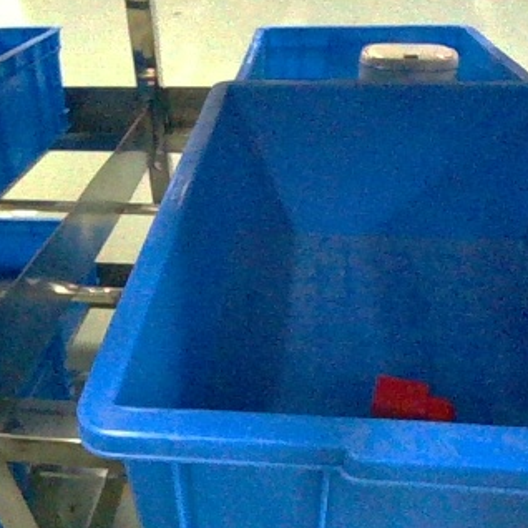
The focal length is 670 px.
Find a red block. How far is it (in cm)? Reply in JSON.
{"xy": [410, 397], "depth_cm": 46.8}
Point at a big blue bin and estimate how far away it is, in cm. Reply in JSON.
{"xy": [334, 455], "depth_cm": 26.7}
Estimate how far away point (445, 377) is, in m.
0.559
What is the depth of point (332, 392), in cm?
55.2
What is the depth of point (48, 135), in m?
1.045
